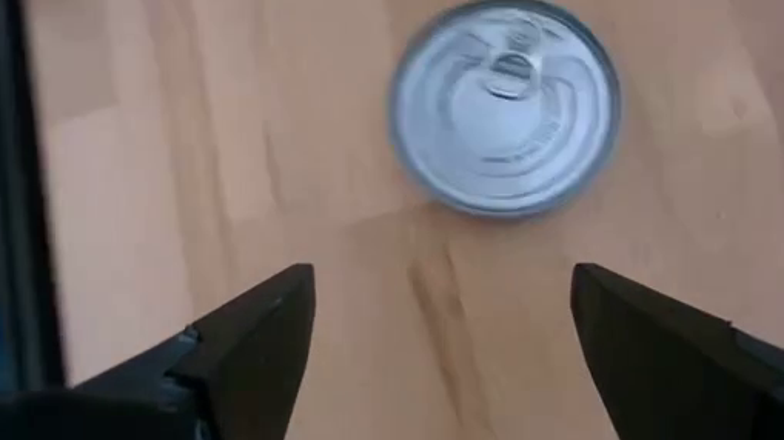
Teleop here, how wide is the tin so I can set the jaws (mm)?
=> 85
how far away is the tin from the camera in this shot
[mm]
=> 190
